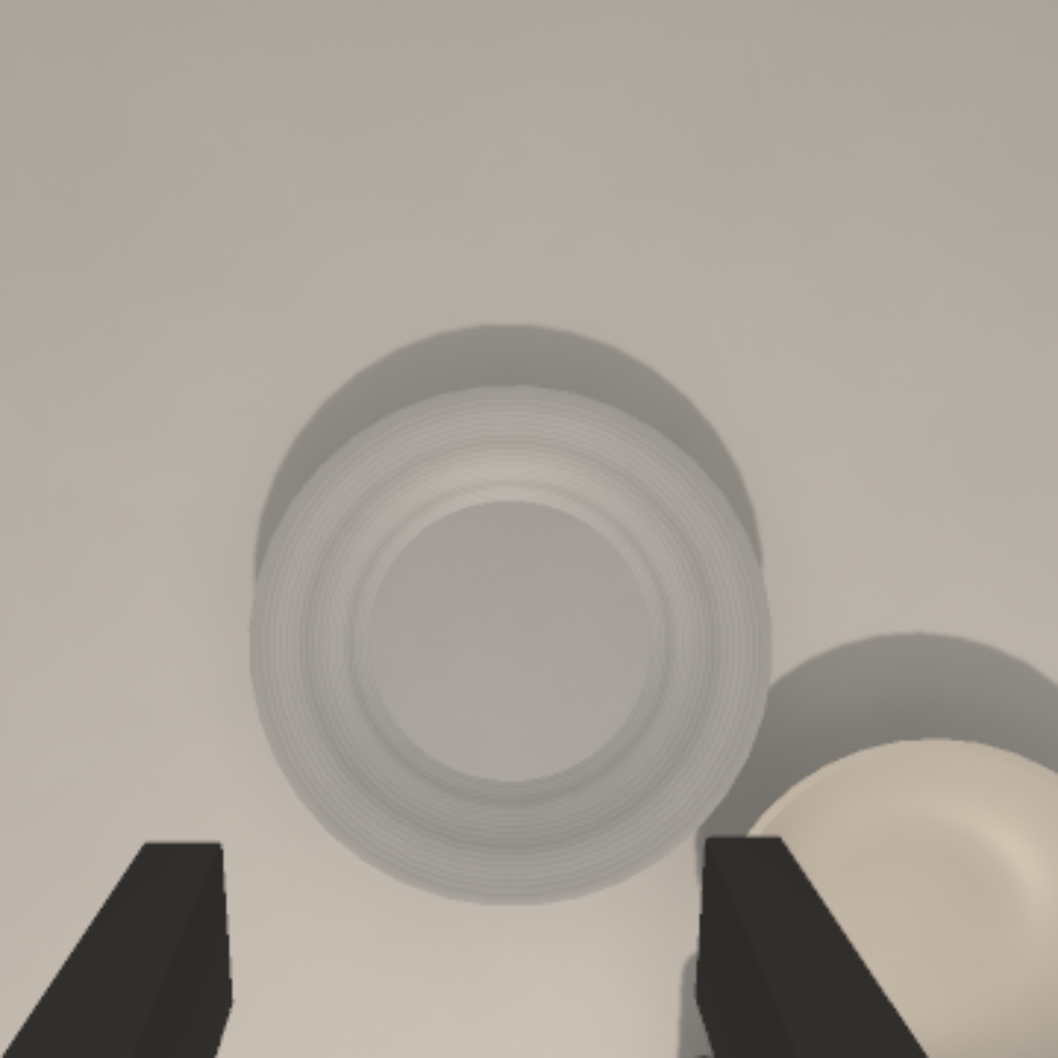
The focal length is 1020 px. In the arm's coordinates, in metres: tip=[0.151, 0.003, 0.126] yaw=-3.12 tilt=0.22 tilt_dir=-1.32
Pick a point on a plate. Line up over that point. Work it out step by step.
Plate: at (509, 645)
Where the gripper would land: (499, 643)
Error right in the picture ≈ 0.003 m
Error up in the picture ≈ -0.001 m
Picture right, in the arm's axes = (cos(yaw), sin(yaw)) = (cos(-3.12), sin(-3.12)) = (-1.000, -0.022)
Picture up, in the arm's axes = (-sin(yaw), cos(yaw)) = (0.022, -1.000)
Move = error right * picture right + error up * picture up = 0.003 * (-1.000, -0.022) + (-0.001) * (0.022, -1.000) = (-0.003, 0.001) m
Target = tip + move = (0.151, 0.003) + (-0.003, 0.001) = (0.148, 0.004) m
Distance to move = sqrt((-0.003)^2 + 0.001^2) = 0.003 m
Already lined up (within 0.02 m)? 0.003 < 0.02, so yes
